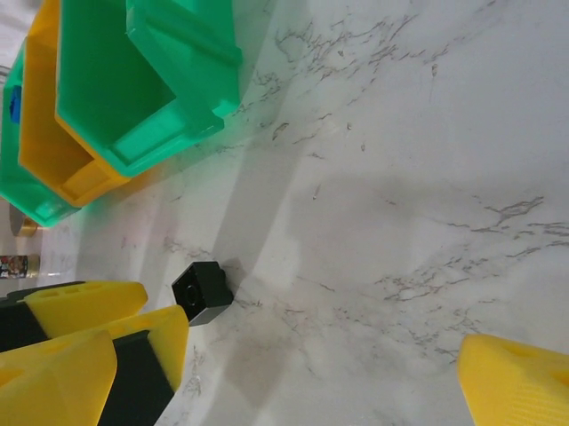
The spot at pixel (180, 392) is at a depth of 26 centimeters.
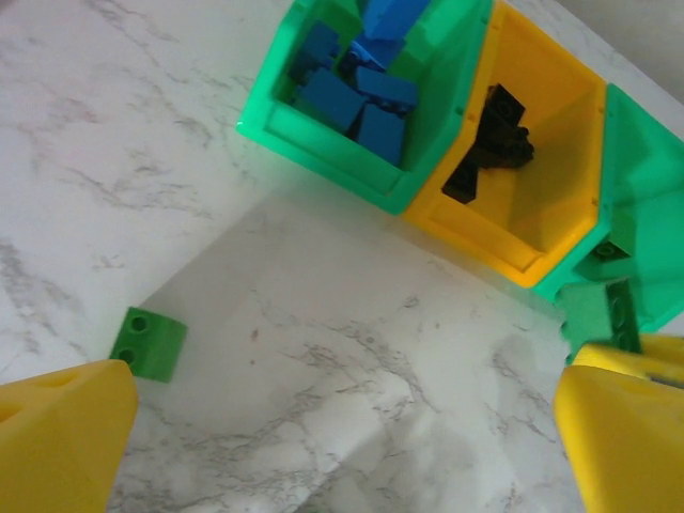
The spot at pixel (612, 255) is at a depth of 39 centimeters.
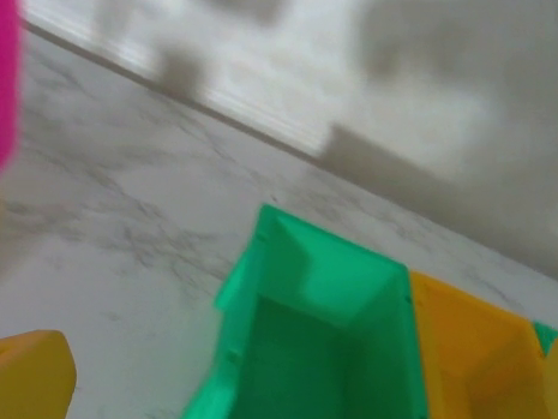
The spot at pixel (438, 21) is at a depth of 45 centimeters.
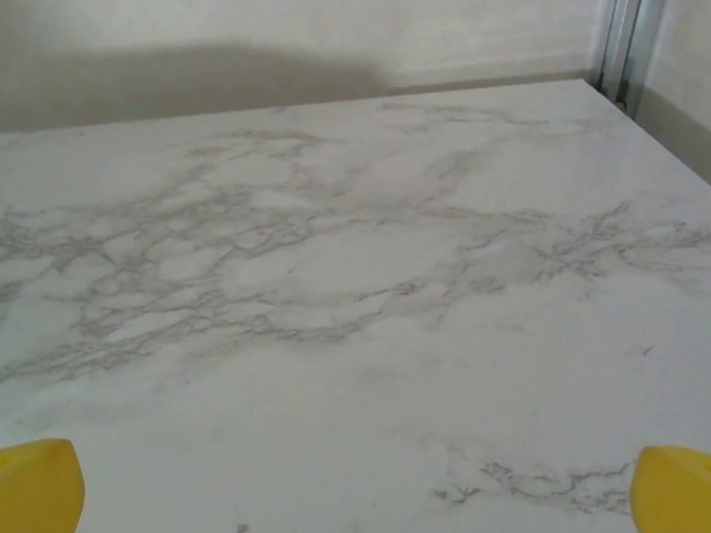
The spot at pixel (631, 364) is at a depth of 23 centimeters.
